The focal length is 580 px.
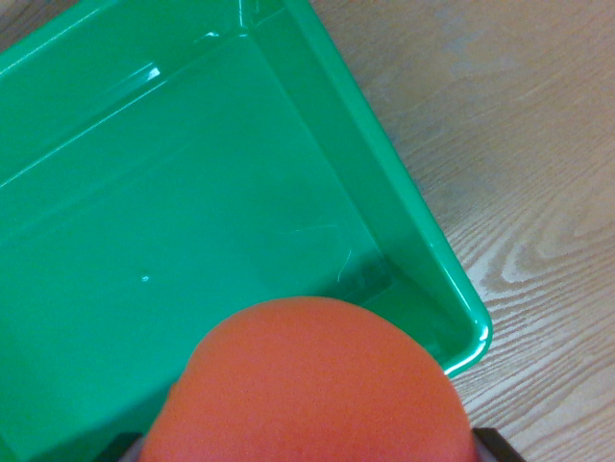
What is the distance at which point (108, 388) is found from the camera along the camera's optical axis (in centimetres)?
47.9

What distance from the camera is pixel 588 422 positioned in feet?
1.65

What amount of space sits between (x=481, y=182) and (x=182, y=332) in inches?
10.53

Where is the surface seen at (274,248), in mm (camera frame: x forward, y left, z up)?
(467, 30, -9)

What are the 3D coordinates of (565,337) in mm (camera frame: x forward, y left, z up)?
(489, -210, -82)

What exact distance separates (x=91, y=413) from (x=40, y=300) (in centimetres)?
10.1

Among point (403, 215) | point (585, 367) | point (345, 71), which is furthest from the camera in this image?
point (585, 367)

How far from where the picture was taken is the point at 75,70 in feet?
1.18

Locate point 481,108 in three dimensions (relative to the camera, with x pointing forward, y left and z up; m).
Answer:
(0.456, -0.131, 0.100)

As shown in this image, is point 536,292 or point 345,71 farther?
point 536,292

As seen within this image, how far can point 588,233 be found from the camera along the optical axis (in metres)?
0.47

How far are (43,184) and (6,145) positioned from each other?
0.05 metres

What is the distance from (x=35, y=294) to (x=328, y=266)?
23.1cm

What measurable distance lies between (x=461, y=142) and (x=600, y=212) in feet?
0.41

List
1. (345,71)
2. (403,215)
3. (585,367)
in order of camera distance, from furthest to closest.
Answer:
(585,367)
(403,215)
(345,71)

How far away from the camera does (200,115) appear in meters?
0.45

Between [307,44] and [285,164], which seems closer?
[307,44]

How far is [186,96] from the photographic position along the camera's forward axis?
17.53 inches

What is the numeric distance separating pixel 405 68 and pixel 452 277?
0.598 feet

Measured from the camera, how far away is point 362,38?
1.459ft

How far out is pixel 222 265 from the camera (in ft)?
1.53

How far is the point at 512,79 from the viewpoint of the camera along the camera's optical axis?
45.3cm
